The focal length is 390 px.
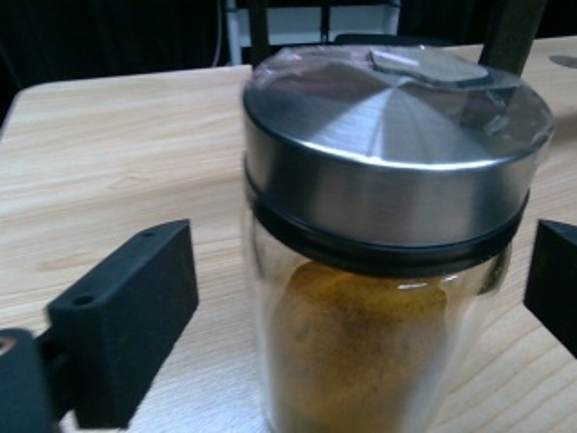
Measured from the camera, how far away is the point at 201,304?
0.704 ft

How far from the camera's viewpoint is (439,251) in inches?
3.19

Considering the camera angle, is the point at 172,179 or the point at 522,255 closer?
the point at 522,255

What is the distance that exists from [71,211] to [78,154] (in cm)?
7.9

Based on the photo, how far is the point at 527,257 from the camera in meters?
0.238

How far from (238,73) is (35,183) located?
26.4cm

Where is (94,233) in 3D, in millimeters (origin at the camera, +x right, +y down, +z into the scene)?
(-121, 11, 257)

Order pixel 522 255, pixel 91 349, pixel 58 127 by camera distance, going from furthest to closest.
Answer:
1. pixel 58 127
2. pixel 522 255
3. pixel 91 349

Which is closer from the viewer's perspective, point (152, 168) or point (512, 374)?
point (512, 374)

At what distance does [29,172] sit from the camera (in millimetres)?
309

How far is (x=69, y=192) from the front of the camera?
29.1cm

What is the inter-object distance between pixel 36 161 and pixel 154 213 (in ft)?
0.406

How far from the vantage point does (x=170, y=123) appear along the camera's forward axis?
0.373 metres

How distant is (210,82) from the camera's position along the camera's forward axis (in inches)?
17.86

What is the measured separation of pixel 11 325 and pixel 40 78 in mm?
1192

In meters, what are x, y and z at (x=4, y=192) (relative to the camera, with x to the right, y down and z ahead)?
(-0.199, -0.017, 0.291)

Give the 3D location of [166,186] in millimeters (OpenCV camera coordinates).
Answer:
(-89, -22, 296)

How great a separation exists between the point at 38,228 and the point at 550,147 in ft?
1.378

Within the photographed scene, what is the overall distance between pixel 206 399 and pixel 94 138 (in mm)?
264

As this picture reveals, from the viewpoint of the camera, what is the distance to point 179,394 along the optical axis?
0.177m

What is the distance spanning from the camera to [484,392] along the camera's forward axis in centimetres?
17.3

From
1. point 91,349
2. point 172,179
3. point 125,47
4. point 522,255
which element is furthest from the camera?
point 125,47

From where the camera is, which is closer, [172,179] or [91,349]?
[91,349]
